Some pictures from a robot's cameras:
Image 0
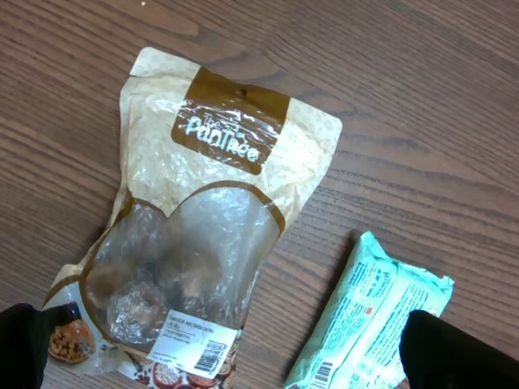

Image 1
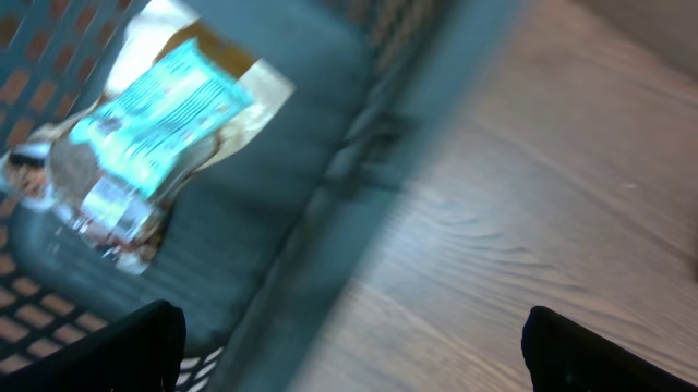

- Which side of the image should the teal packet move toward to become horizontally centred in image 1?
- Right.
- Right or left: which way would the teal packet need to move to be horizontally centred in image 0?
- Left.
